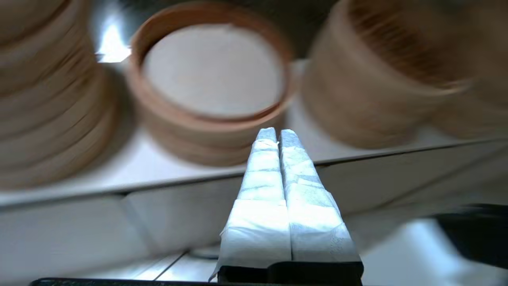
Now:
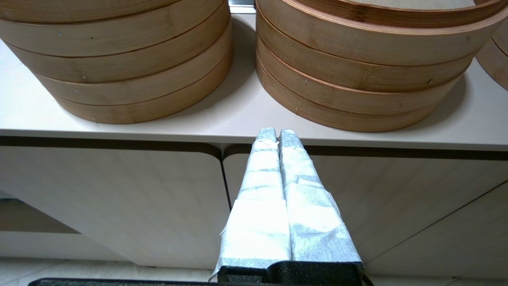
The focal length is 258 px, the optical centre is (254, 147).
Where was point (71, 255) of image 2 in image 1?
out of view
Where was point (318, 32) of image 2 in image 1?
[176, 126]
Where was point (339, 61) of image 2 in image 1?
[193, 139]
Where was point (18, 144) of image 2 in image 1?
out of view
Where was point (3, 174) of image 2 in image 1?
out of view
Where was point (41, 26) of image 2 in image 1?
out of view
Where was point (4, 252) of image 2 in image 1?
out of view
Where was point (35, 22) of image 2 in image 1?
out of view
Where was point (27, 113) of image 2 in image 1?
out of view
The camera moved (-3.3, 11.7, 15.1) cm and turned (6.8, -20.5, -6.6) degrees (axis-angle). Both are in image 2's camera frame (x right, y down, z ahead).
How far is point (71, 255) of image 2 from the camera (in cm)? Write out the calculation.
In image 1: out of view, so can't triangulate
Depth ≈ 116.0 cm
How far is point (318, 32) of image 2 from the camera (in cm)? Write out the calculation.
In image 1: (176, 126)
Lens distortion: small
Corrected for the turn = (176, 126) rotated by (-6.8, 20.5, 6.6) degrees = (272, 154)
Parallax in y = 154 − 32 = 122 px
Pixels from centre = 154 − 147 = 7 px
Depth = (focal length × move down − pixels from centre × move ahead) / parallax = (258 × 11.7 − 7 × 15.1) / 122 = (3018.6 − 105.7) / 122 = 2912.9 / 122 = 23.9 cm
